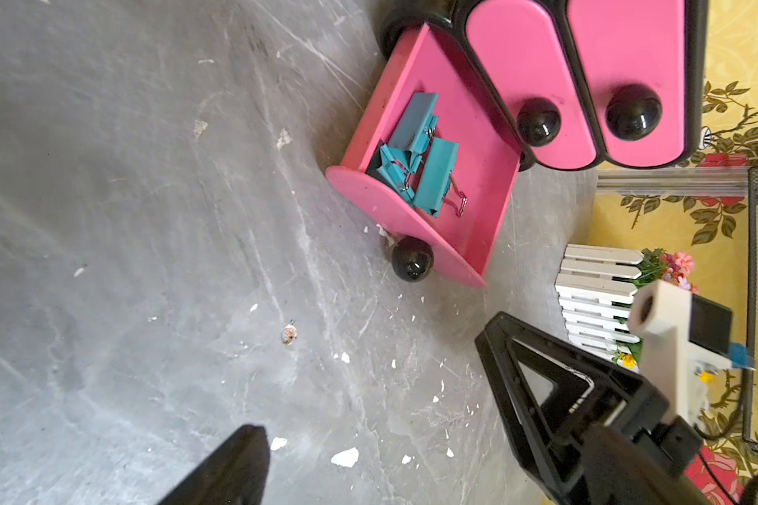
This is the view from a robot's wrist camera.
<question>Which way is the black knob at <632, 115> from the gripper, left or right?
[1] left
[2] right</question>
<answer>2</answer>
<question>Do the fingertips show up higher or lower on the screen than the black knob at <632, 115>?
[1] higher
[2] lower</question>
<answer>2</answer>
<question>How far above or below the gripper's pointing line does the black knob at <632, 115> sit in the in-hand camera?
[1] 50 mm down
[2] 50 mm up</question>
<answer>2</answer>
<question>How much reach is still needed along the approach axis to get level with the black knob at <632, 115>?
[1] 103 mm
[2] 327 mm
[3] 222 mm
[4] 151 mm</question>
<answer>4</answer>
